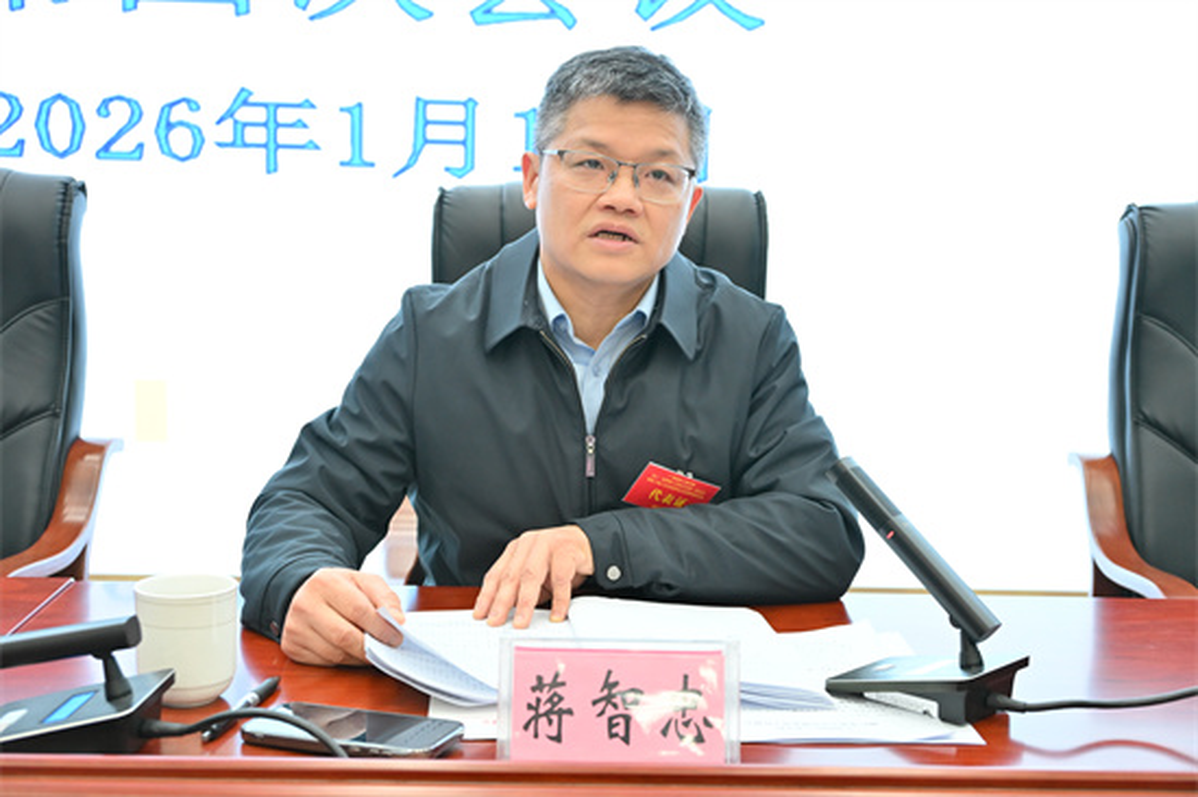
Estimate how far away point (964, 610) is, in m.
1.253
